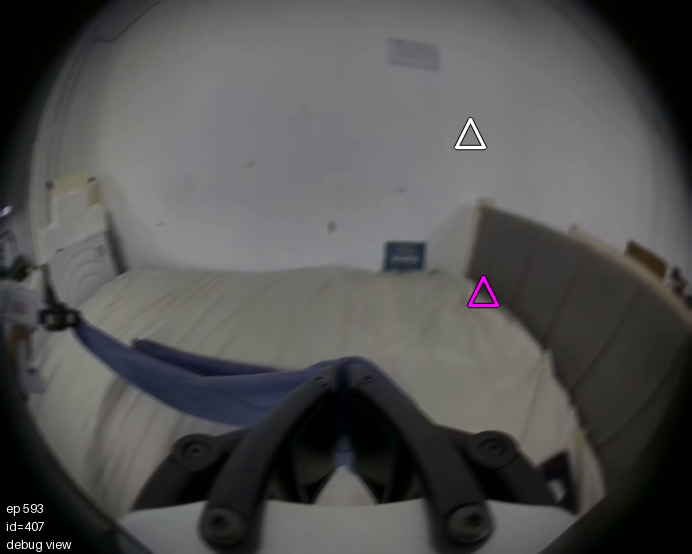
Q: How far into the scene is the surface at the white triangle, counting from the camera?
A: Looking through the camera, the surface at the white triangle is about 59.5cm away.
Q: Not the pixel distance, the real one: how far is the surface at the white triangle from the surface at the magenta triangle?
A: distance from the surface at the white triangle to the surface at the magenta triangle is roughly 63.3cm
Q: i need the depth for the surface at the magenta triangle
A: Along the camera's viewing axis, the surface at the magenta triangle is 60.5cm out.
